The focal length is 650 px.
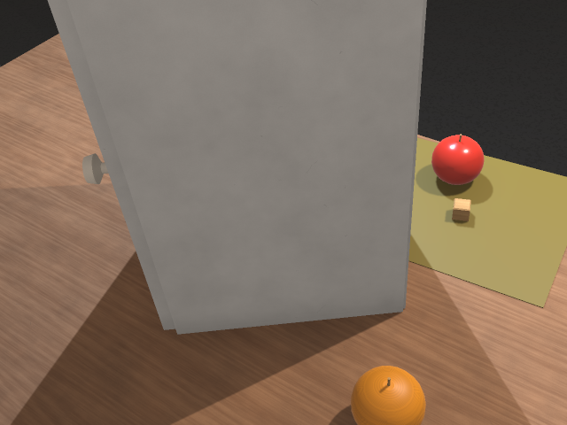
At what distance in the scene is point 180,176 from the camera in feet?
1.794

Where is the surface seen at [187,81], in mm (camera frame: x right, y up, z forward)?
(-72, 98, 484)

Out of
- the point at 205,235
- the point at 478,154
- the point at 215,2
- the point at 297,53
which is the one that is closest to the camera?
the point at 215,2

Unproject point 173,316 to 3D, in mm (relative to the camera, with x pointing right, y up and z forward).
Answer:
(-115, -108, 674)

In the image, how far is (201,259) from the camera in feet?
2.028

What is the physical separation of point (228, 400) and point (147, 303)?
162 millimetres

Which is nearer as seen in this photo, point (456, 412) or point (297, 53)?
point (297, 53)

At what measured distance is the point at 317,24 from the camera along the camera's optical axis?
45.9 centimetres

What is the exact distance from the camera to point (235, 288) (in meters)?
0.649

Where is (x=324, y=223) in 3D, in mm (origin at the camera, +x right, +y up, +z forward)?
(38, -10, 595)

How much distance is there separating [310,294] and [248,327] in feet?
0.269

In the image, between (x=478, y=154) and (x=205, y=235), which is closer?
(x=205, y=235)

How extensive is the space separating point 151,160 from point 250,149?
0.268 ft

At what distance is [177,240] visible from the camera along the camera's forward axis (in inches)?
23.56

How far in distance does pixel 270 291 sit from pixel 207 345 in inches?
3.69

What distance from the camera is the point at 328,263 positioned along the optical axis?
63.2 cm

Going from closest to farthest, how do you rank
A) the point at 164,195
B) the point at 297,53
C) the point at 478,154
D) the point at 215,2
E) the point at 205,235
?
1. the point at 215,2
2. the point at 297,53
3. the point at 164,195
4. the point at 205,235
5. the point at 478,154

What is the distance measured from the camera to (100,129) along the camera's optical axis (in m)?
0.516

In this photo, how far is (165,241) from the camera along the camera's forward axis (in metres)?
0.598

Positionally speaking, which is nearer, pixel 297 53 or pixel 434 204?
pixel 297 53

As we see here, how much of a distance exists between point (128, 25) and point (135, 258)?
38.8 cm

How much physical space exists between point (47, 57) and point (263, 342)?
0.759 meters

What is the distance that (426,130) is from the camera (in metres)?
2.417
